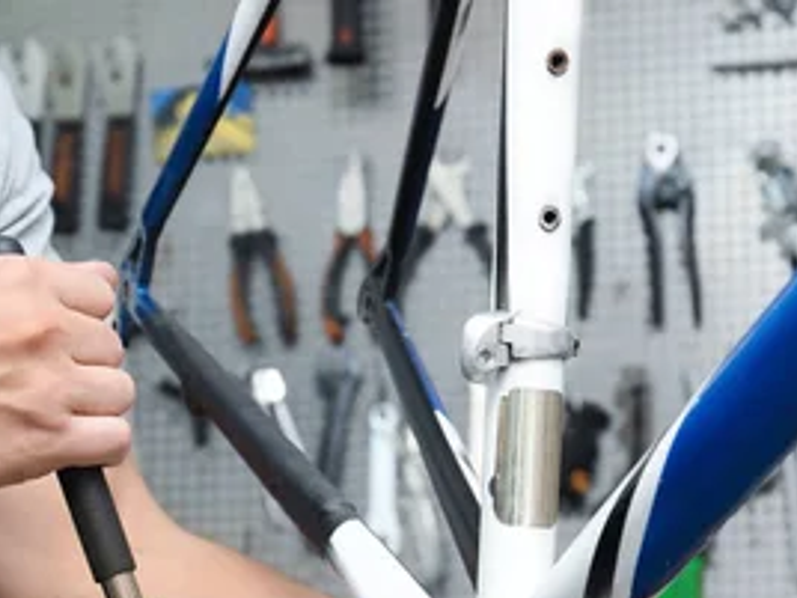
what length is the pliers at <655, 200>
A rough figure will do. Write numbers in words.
Eighteen centimetres
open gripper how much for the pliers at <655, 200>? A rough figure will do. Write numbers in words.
Five centimetres
